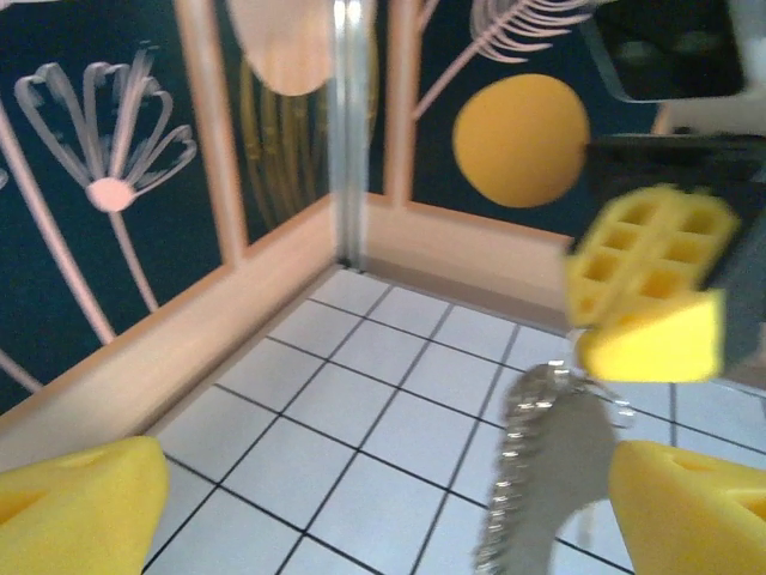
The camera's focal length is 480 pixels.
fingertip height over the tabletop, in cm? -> 34.0 cm
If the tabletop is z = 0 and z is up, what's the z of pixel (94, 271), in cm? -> 18.8 cm
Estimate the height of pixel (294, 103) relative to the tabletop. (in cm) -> 26.7 cm
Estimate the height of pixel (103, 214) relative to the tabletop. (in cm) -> 23.3 cm
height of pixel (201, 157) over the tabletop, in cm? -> 24.7 cm
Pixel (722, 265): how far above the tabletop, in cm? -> 35.5 cm
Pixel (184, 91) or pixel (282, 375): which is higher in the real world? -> Pixel (184, 91)
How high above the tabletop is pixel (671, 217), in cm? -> 35.8 cm
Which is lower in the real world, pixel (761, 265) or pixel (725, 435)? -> Pixel (725, 435)
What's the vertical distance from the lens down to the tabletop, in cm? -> 42.2 cm
